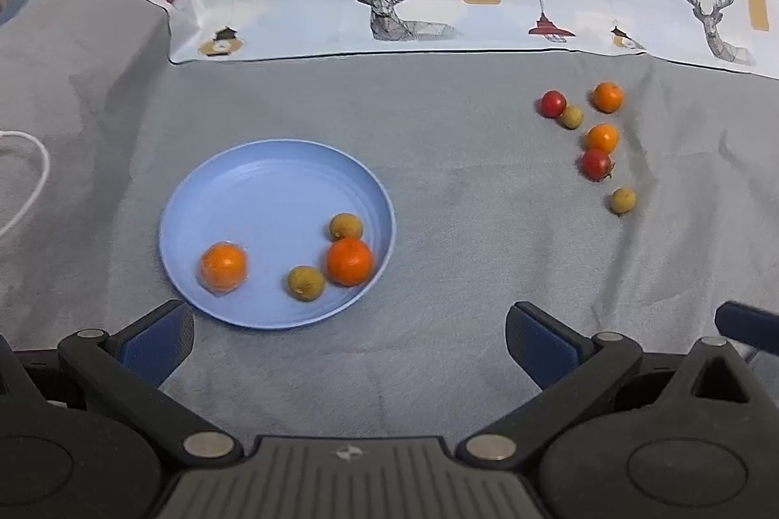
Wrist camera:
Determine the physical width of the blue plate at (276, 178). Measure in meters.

0.197 meters

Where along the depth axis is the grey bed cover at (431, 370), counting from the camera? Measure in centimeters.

33.3 centimeters

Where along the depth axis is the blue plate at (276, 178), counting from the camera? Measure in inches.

17.5 inches

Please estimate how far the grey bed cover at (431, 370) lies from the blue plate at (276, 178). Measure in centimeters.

22.3 centimeters

